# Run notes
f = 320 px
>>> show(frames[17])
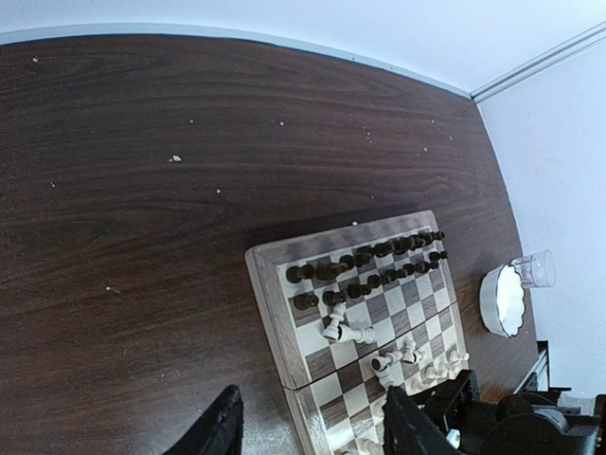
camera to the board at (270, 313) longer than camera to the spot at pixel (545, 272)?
no
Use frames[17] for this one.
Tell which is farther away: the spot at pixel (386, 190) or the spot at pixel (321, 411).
the spot at pixel (386, 190)
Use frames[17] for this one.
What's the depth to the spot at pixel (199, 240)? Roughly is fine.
about 29 centimetres
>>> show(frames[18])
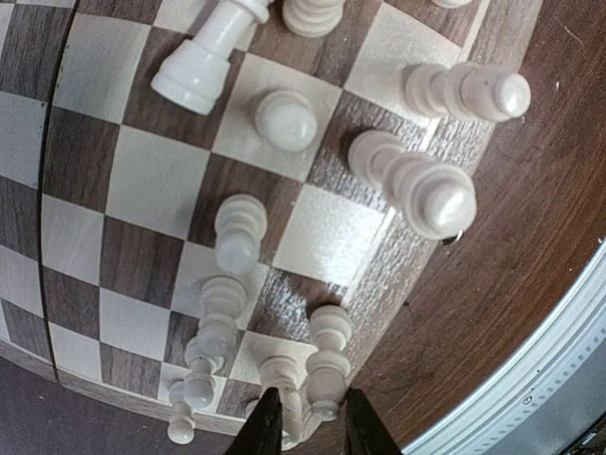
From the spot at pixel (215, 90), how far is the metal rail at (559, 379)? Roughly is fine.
about 35 centimetres
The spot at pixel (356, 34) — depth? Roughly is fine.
about 8 centimetres
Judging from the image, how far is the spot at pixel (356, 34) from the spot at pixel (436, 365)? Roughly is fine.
about 18 centimetres
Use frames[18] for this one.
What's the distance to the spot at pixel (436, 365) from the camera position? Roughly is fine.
about 18 centimetres
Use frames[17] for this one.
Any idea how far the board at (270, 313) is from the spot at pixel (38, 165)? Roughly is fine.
about 27 centimetres
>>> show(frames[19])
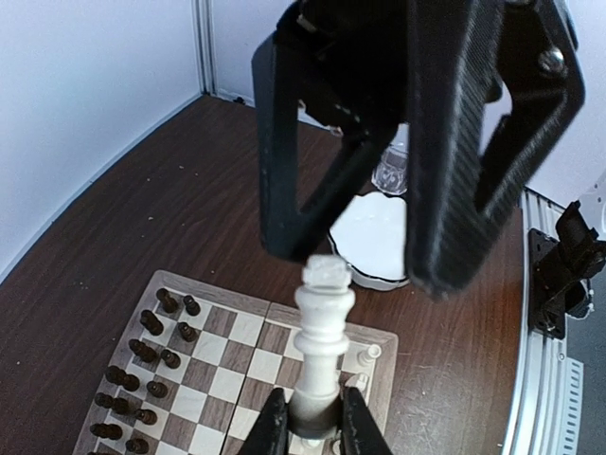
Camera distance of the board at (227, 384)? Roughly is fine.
about 28 centimetres
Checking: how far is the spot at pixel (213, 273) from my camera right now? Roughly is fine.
about 38 centimetres
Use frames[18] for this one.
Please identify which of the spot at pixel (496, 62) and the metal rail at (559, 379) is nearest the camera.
the spot at pixel (496, 62)
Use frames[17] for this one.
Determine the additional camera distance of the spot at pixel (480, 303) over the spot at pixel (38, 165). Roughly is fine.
about 30 centimetres
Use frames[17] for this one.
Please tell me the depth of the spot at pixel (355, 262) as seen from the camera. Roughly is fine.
about 34 centimetres
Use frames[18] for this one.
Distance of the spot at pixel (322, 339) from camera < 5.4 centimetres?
no
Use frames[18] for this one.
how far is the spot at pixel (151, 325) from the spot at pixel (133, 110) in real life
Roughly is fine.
about 8 centimetres
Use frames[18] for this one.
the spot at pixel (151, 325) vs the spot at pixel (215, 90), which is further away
the spot at pixel (151, 325)
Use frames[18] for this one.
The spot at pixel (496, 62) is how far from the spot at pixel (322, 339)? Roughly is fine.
about 11 centimetres
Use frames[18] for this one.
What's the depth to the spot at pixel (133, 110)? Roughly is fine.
about 8 centimetres
